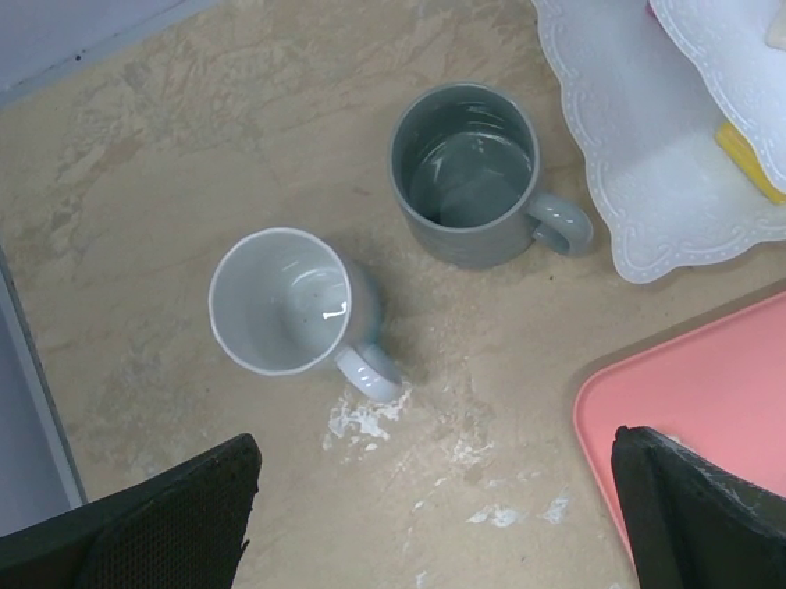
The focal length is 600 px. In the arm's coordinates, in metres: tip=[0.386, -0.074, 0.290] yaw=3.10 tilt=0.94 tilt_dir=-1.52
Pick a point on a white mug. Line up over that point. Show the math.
White mug: pixel (292, 295)
Spot straight below the gripper: (509, 417)
Error right in the picture ~ -0.155 m
Error up in the picture ~ 0.085 m
Picture right, in the arm's axes = (cos(yaw), sin(yaw)) = (cos(3.10), sin(3.10)) = (-0.999, 0.042)
Picture up, in the arm's axes = (-sin(yaw), cos(yaw)) = (-0.042, -0.999)
Move = error right * picture right + error up * picture up = -0.155 * (-0.999, 0.042) + 0.085 * (-0.042, -0.999) = (0.151, -0.091) m
Goal = tip + move = (0.386, -0.074) + (0.151, -0.091) = (0.537, -0.165) m
Distance to move = sqrt(0.151**2 + (-0.091)**2) = 0.176 m
Lined up before the move (within 0.02 m)? 0.176 >= 0.02, so no
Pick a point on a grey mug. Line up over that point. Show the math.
Grey mug: pixel (465, 152)
Spot straight below the gripper: (509, 417)
Error right in the picture ~ -0.028 m
Error up in the picture ~ 0.178 m
Picture right, in the arm's axes = (cos(yaw), sin(yaw)) = (cos(3.10), sin(3.10)) = (-0.999, 0.042)
Picture up, in the arm's axes = (-sin(yaw), cos(yaw)) = (-0.042, -0.999)
Move = error right * picture right + error up * picture up = -0.028 * (-0.999, 0.042) + 0.178 * (-0.042, -0.999) = (0.020, -0.179) m
Goal = tip + move = (0.386, -0.074) + (0.020, -0.179) = (0.406, -0.253) m
Distance to move = sqrt(0.020**2 + (-0.179)**2) = 0.180 m
Lined up before the move (within 0.02 m)? 0.180 >= 0.02, so no
